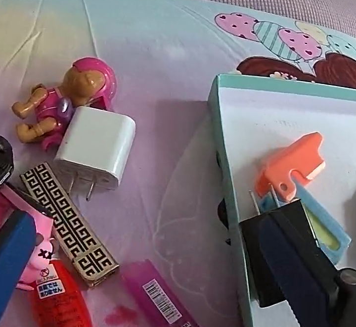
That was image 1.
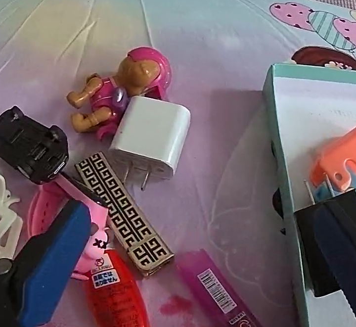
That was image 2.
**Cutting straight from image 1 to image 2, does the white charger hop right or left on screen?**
right

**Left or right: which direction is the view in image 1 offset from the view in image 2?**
right

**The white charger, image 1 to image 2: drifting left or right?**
right

